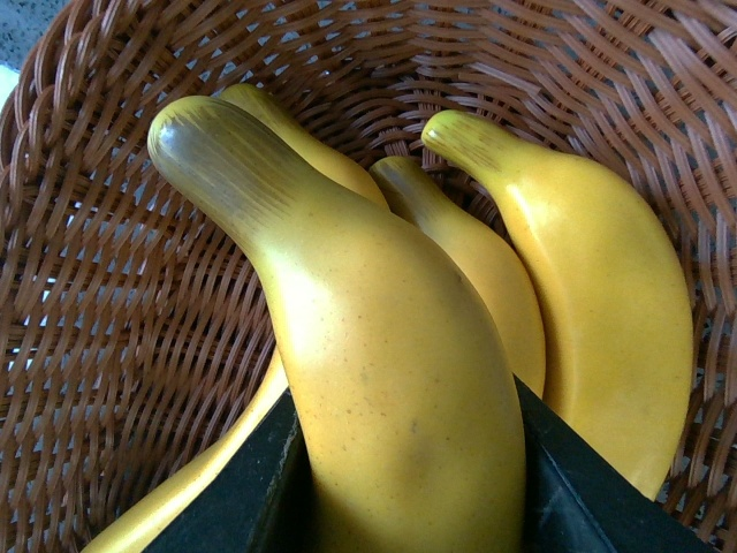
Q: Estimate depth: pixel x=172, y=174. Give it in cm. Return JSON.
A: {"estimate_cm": 8.4}
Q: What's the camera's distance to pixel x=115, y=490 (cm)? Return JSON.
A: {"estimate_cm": 18.2}
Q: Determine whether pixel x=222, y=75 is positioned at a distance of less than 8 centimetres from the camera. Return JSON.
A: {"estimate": false}
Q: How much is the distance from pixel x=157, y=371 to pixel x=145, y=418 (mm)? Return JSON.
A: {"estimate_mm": 20}
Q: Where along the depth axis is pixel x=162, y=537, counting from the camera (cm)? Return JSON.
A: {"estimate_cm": 5.7}
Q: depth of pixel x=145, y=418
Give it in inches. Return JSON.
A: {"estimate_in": 7.2}
